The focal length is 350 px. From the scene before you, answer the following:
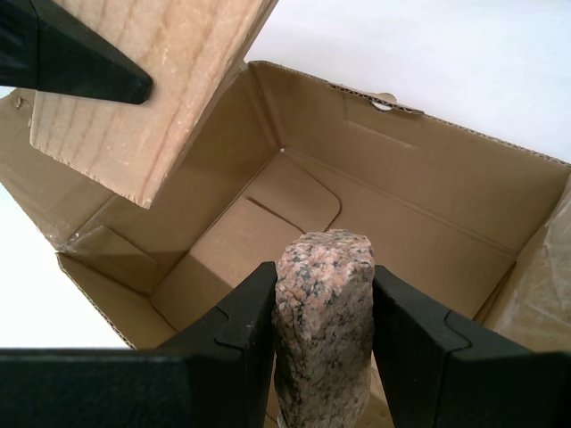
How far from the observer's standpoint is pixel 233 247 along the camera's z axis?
29.3 centimetres

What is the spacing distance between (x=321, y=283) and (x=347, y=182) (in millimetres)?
230

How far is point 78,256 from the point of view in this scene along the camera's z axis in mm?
225

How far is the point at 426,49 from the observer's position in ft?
1.235

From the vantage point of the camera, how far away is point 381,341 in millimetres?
87

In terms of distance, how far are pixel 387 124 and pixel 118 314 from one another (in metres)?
0.204

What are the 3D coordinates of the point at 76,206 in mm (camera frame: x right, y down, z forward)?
(-134, -6, 216)

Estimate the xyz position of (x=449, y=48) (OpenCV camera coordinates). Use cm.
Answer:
(17.0, -18.0, 36.9)

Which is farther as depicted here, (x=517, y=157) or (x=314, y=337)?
(x=517, y=157)

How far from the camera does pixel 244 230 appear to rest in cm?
29.8

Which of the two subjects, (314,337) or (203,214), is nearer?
(314,337)

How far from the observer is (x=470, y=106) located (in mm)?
326

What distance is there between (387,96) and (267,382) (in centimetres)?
18.4

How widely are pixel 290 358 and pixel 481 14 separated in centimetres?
44.9

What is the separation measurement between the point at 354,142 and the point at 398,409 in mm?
211

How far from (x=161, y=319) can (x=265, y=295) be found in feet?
0.701

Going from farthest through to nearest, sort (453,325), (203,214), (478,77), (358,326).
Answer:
(478,77) > (203,214) > (358,326) > (453,325)

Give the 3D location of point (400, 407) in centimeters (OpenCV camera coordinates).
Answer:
(2.4, 4.2, 7.6)

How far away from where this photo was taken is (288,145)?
1.090ft

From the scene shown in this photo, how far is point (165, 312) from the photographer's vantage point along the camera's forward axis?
0.914ft

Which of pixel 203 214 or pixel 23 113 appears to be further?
pixel 203 214

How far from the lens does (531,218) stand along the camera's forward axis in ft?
0.675

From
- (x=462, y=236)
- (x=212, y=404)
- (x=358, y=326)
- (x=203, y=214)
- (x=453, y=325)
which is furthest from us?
(x=203, y=214)
